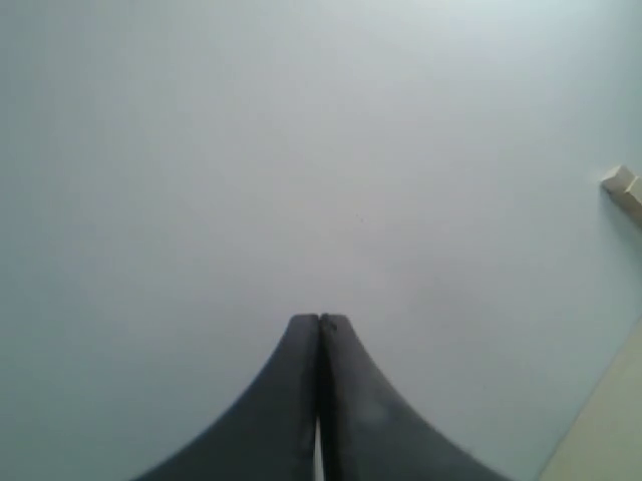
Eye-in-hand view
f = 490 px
What's the camera's distance to the small pale block seen at <622, 184> in centimetres? Round it. 103cm
What's the depth of the spot at <599, 432> in this frame in centimetres? Round it. 85cm
Report the depth value at the spot at <437, 351>. Use centimetres. Round it. 86cm
What's the as-the-crow-flies distance from the spot at <629, 163> to the small pale block seen at <622, 184> in centimetres? Round it. 8cm
Estimate the camera's range to the spot at <629, 163>. Use centimetres. Round it. 107cm
I'm trying to tell which is farther from the camera, the spot at <361, 364> or the spot at <570, 452>. the spot at <570, 452>
Can you tell how far the spot at <574, 250> is from the camera in centimetres? Round it. 99cm
What is the distance between the spot at <599, 432> and the spot at <570, 452>, measured point to point in centimetres? Round it. 6cm
